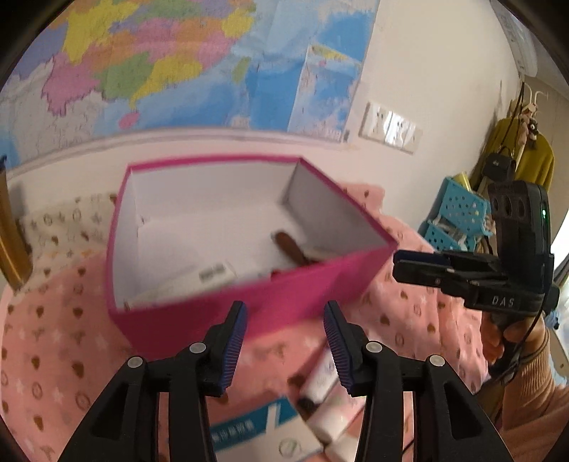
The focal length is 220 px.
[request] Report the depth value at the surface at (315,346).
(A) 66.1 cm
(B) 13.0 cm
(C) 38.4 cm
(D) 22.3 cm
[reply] D
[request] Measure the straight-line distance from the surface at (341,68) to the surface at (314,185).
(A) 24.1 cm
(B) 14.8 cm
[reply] A
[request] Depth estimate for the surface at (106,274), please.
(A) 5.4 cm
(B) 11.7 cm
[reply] B
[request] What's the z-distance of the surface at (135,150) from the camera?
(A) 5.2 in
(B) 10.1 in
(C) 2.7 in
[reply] B
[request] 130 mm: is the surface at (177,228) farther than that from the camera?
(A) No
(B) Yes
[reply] B
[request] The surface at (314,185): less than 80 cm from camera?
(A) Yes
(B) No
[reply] A
